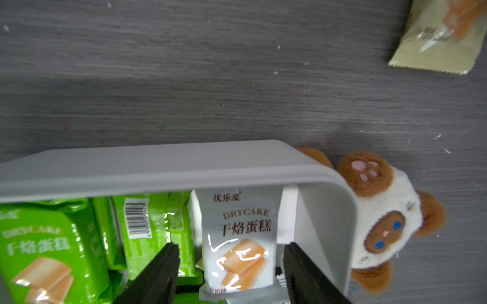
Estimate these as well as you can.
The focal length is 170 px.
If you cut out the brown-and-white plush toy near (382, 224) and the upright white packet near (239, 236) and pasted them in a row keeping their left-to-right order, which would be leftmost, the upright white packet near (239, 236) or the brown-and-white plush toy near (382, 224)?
the upright white packet
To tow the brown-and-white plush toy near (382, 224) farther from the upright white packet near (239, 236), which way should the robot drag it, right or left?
right
